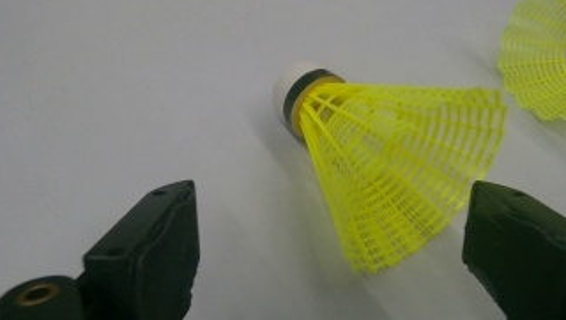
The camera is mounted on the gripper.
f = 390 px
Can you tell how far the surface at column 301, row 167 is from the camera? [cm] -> approximately 15.3 cm
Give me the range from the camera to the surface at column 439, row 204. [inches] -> approximately 5.3 in
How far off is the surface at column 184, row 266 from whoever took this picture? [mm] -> approximately 85 mm
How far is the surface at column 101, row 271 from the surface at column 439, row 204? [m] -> approximately 0.113 m
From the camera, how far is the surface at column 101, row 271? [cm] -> approximately 6.3 cm
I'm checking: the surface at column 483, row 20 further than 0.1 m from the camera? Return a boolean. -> true
